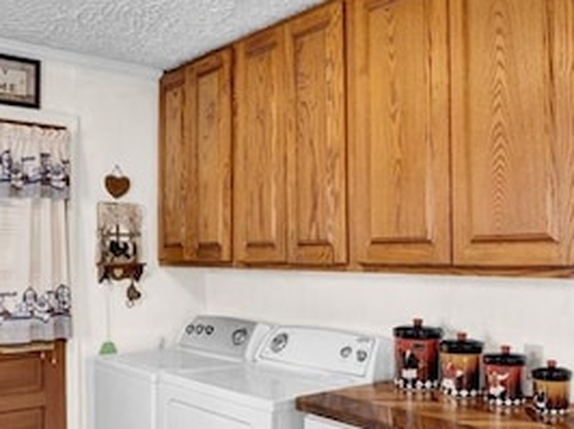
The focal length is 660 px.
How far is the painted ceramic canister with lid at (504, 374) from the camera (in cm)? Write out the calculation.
Opposite edges: (504, 345), (504, 404)
Physical size ≈ 19.3 cm
Size in pixels = 404 − 345 = 59 px
Distance from the camera = focal length × physical size ÷ size in pixels = 660 × 19.3 ÷ 59 = 215.9 cm
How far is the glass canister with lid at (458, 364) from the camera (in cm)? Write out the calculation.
Opposite edges: (461, 332), (461, 396)
Physical size ≈ 22.2 cm
Size in pixels = 396 − 332 = 64 px
Distance from the camera = focal length × physical size ÷ size in pixels = 660 × 22.2 ÷ 64 = 228.9 cm
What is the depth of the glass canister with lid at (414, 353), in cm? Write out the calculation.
Opposite edges: (417, 319), (417, 388)
Physical size ≈ 25.3 cm
Size in pixels = 388 − 319 = 69 px
Distance from the camera = focal length × physical size ÷ size in pixels = 660 × 25.3 ÷ 69 = 242.0 cm
